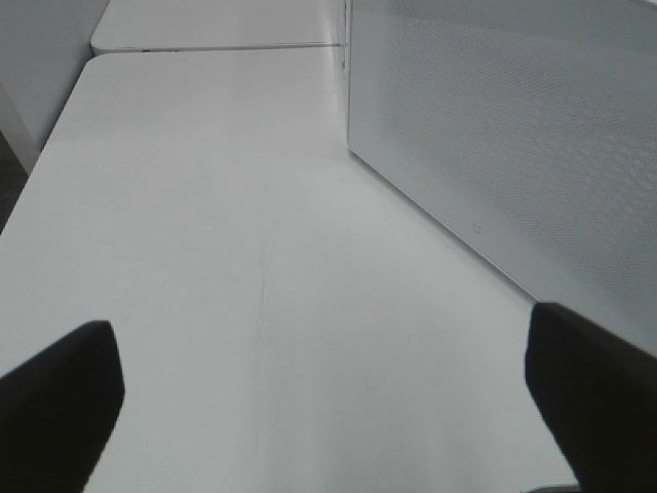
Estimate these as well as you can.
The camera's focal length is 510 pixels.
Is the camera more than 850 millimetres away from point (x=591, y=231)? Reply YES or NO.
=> NO
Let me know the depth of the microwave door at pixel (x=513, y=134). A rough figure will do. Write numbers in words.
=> three hundred sixty-eight millimetres
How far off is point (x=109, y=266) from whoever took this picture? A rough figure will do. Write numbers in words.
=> four hundred seventy-two millimetres
